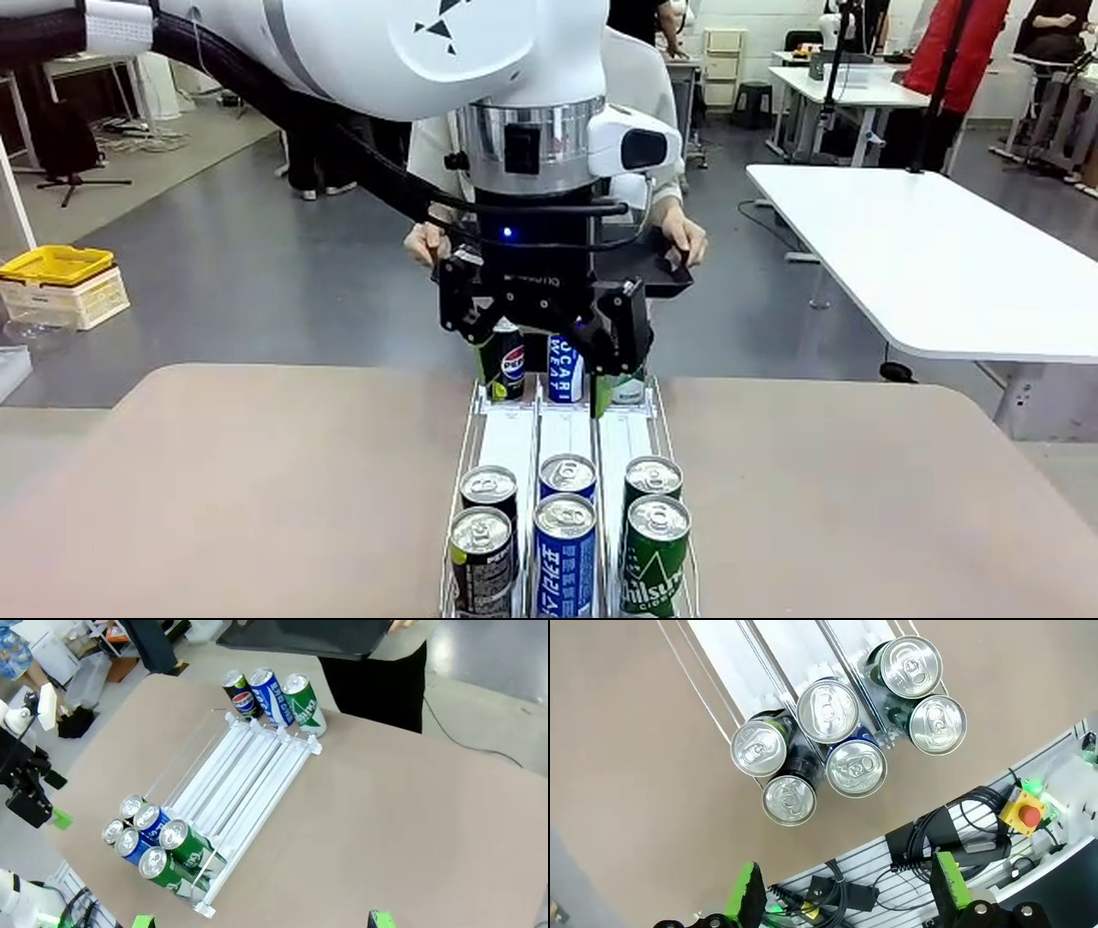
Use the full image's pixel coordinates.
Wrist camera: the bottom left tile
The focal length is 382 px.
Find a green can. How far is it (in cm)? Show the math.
Pixel: (301, 704)
Opposite edges: (292, 710), (317, 699)
Size in pixels = sqrt((317 - 292)^2 + (710 - 699)^2) = 27 px
True size: about 5.1 cm
Depth = focal length * true size / size in pixels = 382 * 5.1 / 27 = 72.2 cm
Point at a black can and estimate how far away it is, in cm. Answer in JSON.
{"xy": [241, 698], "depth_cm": 77.9}
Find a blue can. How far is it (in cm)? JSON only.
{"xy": [270, 694], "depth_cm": 71.0}
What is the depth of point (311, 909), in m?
0.575
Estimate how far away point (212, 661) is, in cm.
269.6
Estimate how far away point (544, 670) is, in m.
1.601
